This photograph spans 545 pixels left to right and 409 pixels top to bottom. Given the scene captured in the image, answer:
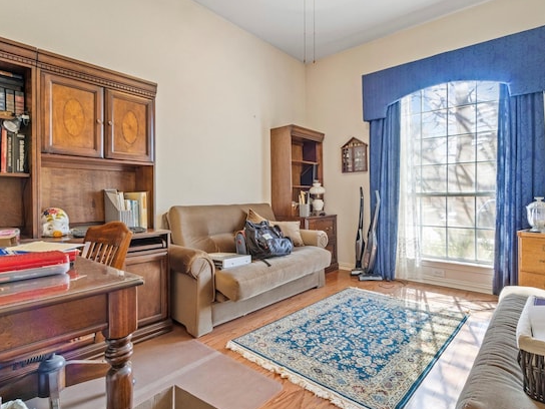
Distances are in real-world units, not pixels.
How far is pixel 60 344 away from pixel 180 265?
1559 mm

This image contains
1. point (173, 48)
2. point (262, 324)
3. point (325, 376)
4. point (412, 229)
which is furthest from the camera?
point (412, 229)

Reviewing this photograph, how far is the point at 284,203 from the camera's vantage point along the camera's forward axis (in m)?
4.07

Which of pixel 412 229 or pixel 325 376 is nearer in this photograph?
pixel 325 376

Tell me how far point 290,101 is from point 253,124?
902 mm

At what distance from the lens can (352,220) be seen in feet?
14.0

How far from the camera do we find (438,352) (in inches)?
77.0

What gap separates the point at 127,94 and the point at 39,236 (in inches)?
48.5

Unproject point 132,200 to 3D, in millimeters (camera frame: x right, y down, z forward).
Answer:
(-1187, -31, 2609)

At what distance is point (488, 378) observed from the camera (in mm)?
899

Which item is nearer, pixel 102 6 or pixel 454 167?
pixel 102 6

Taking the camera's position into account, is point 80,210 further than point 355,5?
No

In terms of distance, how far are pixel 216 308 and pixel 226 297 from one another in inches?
6.4

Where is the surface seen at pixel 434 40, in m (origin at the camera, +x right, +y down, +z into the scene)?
(1.96, -1.98, 3.49)

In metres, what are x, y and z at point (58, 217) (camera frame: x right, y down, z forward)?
(-1.50, 0.09, 2.18)

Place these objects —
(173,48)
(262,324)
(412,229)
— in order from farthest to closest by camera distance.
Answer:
(412,229) → (173,48) → (262,324)

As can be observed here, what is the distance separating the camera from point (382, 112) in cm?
382

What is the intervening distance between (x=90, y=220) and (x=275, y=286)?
165cm

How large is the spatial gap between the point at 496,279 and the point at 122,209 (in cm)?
371

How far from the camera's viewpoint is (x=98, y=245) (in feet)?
5.90

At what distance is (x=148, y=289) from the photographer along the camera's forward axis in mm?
2370

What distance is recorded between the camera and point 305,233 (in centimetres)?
363

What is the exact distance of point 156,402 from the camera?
4.21 feet
